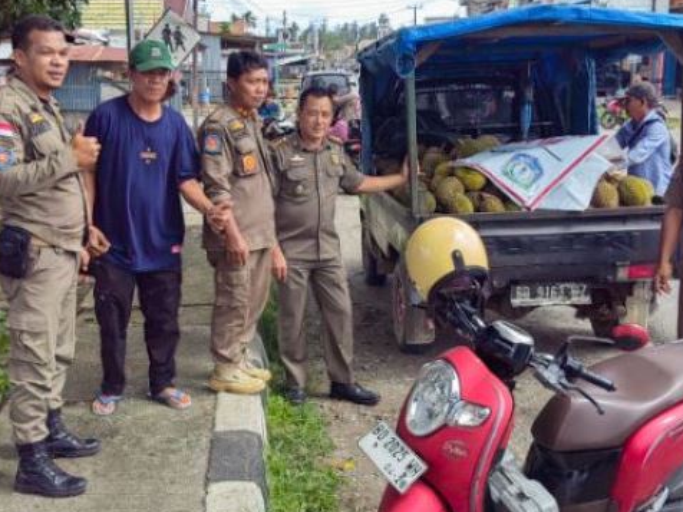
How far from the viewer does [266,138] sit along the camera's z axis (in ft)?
15.2

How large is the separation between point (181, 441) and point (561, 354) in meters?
1.79

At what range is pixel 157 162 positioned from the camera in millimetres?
3746

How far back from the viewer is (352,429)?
15.3 ft

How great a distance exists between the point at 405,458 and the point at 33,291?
1.50 metres

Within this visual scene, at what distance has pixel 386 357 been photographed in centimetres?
588

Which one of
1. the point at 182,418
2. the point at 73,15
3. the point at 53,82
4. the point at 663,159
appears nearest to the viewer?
the point at 53,82

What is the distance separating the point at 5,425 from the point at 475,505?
2218 mm

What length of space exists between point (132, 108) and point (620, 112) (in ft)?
62.1

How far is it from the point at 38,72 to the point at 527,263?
3.15 m

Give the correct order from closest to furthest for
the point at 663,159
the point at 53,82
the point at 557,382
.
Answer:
the point at 557,382, the point at 53,82, the point at 663,159

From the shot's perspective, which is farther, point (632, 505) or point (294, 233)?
point (294, 233)

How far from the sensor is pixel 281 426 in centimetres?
446

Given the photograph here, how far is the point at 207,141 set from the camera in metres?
3.96

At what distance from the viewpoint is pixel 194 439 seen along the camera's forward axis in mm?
3676

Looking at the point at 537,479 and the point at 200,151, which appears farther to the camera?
the point at 200,151

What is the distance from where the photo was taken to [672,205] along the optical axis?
172 inches

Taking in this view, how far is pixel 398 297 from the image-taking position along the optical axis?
18.4 feet

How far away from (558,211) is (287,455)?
2.33 m

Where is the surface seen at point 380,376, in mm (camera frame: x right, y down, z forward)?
(257, 785, 5524)

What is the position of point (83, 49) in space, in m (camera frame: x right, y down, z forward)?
(-7.47, -5.99, 24.61)

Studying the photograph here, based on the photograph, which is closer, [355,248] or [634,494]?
[634,494]

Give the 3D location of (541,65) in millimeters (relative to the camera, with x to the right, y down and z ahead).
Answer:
(1770, -1687, 7560)
